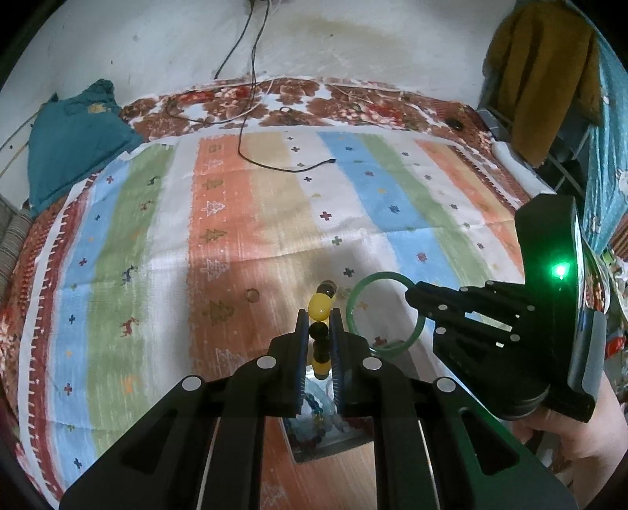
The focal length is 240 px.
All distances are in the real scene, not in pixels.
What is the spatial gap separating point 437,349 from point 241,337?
0.720 feet

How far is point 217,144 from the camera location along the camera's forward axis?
0.502 m

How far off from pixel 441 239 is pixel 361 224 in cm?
16.7

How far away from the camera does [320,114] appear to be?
0.675 meters

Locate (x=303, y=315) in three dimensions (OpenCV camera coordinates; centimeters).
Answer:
(-0.7, 2.7, 11.5)

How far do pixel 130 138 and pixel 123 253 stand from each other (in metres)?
0.431

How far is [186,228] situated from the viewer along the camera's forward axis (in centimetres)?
35.0

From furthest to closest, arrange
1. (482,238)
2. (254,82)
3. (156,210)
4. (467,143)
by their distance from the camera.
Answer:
(467,143) > (254,82) > (482,238) > (156,210)

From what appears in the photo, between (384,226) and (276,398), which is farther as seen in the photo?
(384,226)

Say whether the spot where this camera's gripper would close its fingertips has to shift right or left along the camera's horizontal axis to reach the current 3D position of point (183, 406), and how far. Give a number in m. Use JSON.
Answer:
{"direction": "left", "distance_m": 0.039}

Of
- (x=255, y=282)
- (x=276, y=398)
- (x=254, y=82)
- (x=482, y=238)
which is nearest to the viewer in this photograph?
(x=276, y=398)

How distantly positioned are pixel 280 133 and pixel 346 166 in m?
0.211

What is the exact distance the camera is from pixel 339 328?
102 millimetres

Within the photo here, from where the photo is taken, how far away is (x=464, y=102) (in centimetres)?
93.3

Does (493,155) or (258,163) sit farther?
(493,155)

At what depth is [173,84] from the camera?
61.0 centimetres

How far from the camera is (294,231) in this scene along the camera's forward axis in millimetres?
380

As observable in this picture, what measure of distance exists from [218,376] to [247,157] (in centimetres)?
43.8

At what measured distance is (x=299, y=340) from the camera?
0.092 m

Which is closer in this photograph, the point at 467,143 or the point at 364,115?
the point at 364,115

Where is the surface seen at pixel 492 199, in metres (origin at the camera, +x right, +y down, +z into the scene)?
(0.533, -0.181, 0.581)

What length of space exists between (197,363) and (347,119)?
0.773 metres

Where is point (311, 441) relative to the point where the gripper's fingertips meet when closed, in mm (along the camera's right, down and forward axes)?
(-7, 163, 77)

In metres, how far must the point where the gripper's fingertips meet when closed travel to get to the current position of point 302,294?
0.192

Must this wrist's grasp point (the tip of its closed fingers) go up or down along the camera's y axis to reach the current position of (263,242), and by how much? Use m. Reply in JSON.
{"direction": "up", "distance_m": 0.060}

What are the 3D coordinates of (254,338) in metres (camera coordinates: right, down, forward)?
(-0.076, 0.095, 0.272)

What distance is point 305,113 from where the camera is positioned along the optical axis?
0.664 m
